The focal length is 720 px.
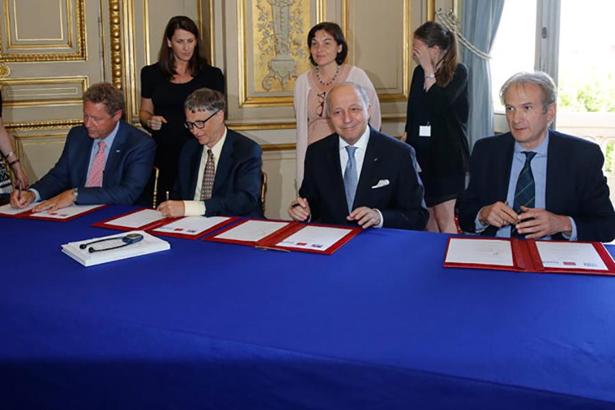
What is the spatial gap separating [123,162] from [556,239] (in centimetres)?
200

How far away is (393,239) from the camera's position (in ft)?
8.19

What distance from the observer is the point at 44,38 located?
4879mm

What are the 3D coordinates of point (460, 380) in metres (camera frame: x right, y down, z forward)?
(0.30, 0.35, 1.43)

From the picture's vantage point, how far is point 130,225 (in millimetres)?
2768

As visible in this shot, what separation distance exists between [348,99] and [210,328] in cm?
140

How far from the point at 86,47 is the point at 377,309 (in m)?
3.83

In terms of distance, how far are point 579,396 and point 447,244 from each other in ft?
3.57

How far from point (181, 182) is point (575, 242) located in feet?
5.91

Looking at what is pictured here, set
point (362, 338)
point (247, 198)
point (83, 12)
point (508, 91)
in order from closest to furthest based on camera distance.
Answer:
point (362, 338) → point (508, 91) → point (247, 198) → point (83, 12)

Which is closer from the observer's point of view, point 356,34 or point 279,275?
point 279,275

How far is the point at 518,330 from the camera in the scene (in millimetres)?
1650

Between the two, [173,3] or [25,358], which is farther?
[173,3]

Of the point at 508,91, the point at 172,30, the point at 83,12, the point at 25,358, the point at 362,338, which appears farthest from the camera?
the point at 83,12

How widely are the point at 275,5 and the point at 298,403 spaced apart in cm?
372

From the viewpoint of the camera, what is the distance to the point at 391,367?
1.50m

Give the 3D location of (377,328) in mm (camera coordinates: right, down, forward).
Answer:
(164, 289, 1683)

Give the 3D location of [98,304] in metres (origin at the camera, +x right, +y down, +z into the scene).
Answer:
(-0.56, 0.27, 1.92)

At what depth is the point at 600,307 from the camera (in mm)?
1794

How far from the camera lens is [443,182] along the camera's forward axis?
4.28 metres

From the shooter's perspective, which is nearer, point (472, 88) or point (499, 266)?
point (499, 266)

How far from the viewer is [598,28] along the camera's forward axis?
632 cm

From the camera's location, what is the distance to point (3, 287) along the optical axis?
2.07 meters
